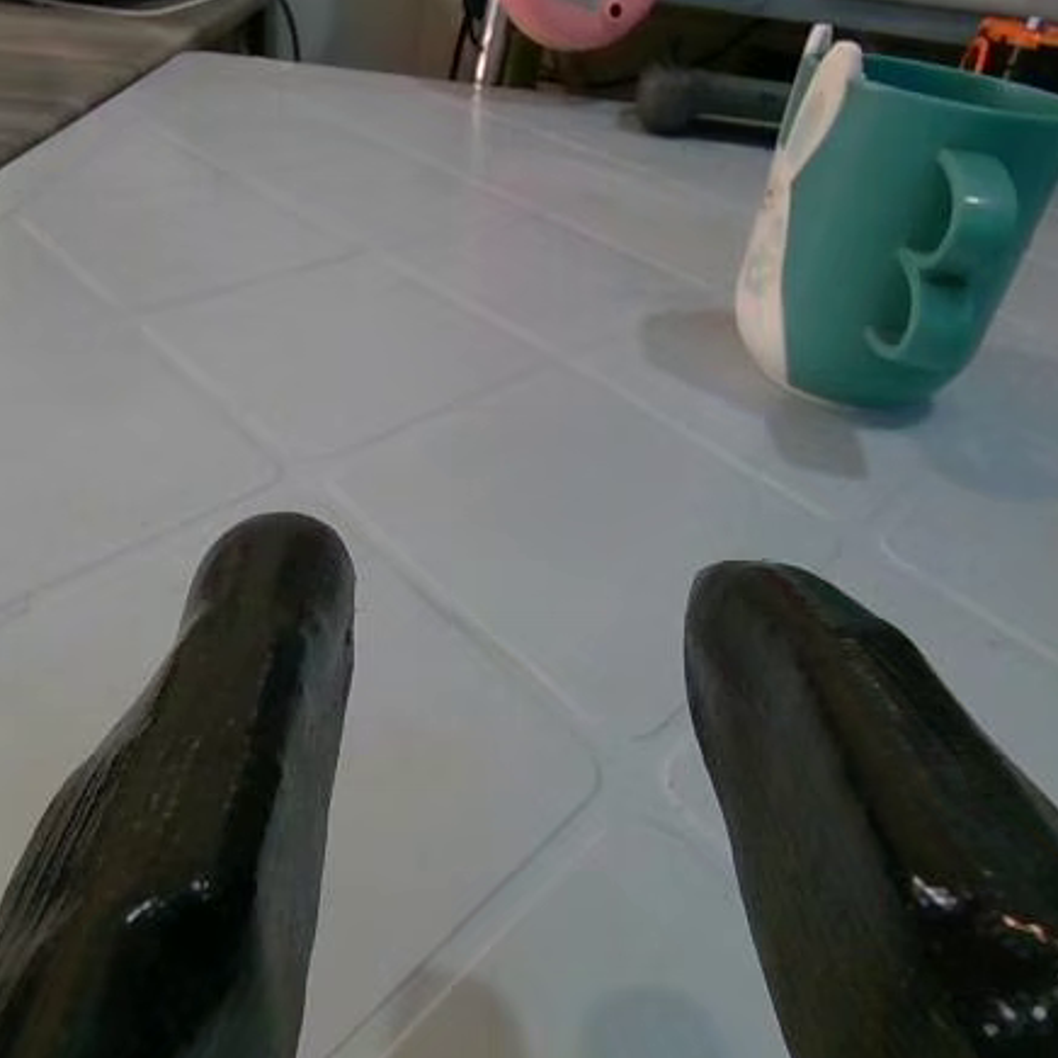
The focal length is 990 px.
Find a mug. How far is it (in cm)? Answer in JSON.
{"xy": [913, 171], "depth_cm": 26.0}
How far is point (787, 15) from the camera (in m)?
0.663
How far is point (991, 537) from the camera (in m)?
0.257
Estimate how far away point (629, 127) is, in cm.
61.6
